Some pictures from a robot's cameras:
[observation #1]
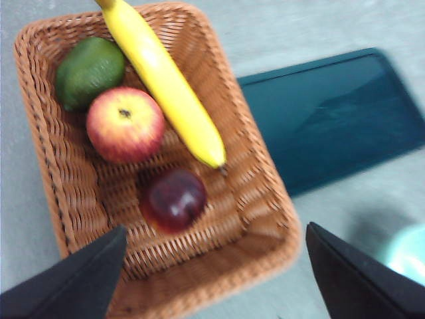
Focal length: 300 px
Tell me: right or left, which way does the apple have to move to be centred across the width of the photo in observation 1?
Right.
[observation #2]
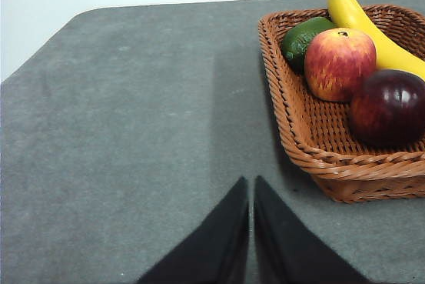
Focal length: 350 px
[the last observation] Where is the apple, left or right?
Right.
